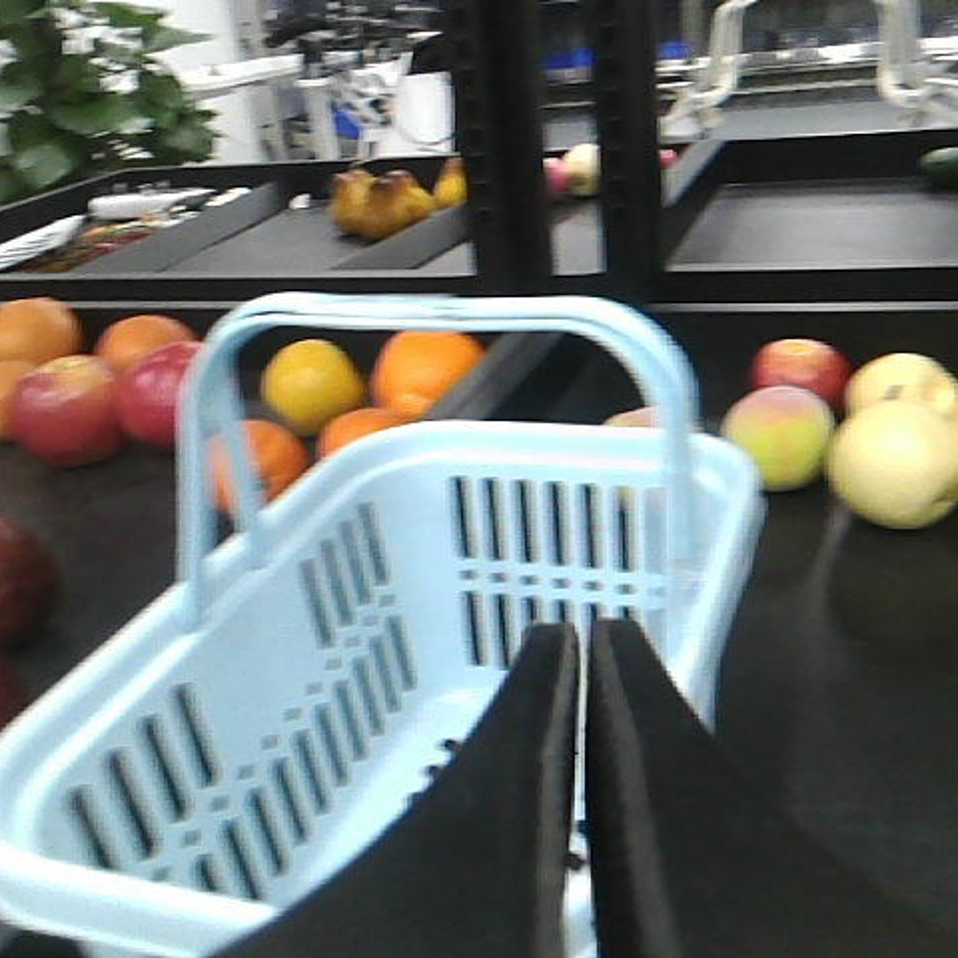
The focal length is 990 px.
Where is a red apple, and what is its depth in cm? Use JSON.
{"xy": [64, 418], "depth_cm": 82.7}
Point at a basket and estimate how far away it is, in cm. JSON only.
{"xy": [258, 723], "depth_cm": 40.0}
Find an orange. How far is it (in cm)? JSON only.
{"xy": [418, 364], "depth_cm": 81.3}
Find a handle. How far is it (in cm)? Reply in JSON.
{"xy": [653, 360], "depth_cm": 30.8}
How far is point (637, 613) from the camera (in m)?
0.483
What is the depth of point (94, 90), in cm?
266.8
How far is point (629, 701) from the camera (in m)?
0.095
